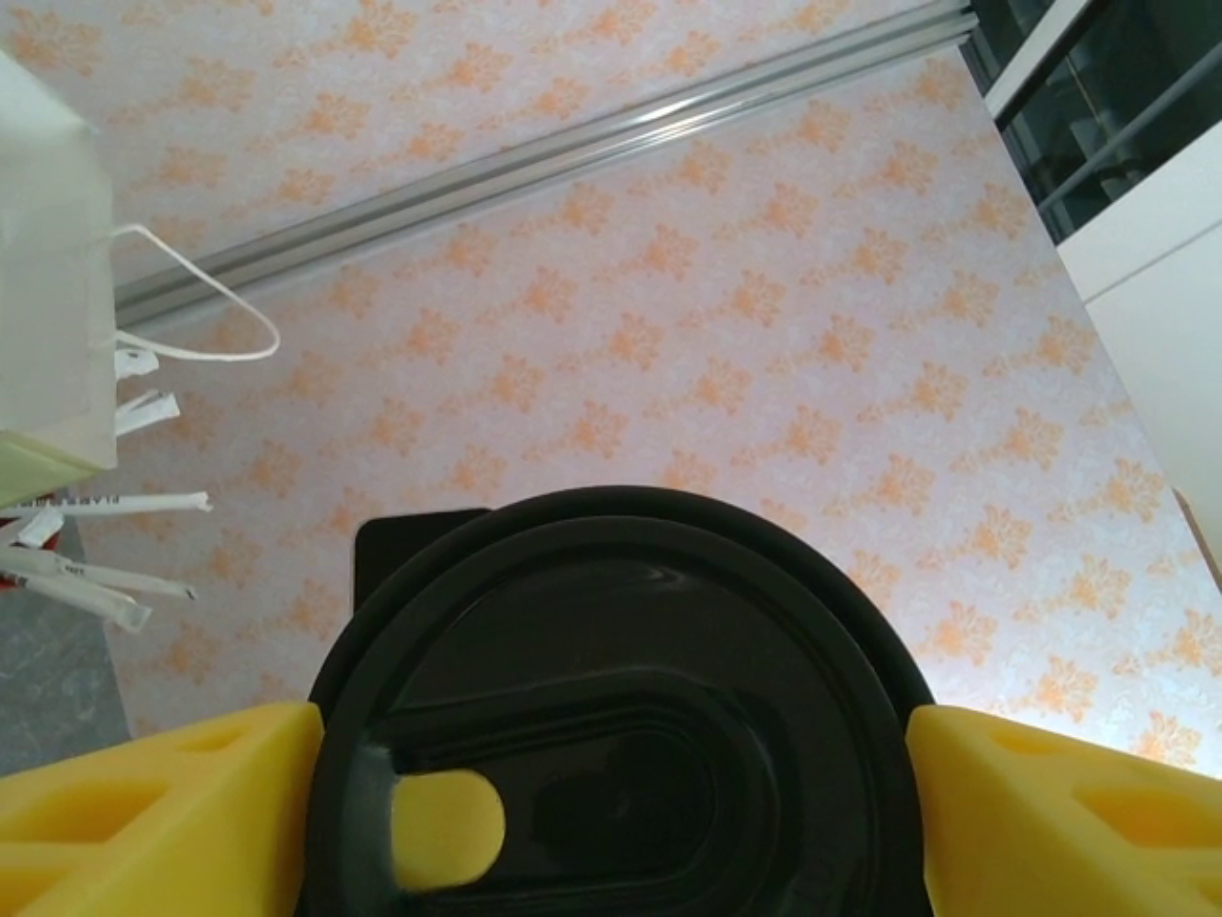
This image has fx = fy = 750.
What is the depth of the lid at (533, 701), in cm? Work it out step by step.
Real span ≈ 7.8 cm
Edges: (316, 701), (928, 701)
Span in the image = 928 - 316 = 612 px
Distance = focal length * real span / span in the image = 750 * 7.8 / 612 = 9.6 cm
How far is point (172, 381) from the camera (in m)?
0.735
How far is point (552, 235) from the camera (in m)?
0.735
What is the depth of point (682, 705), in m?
0.092
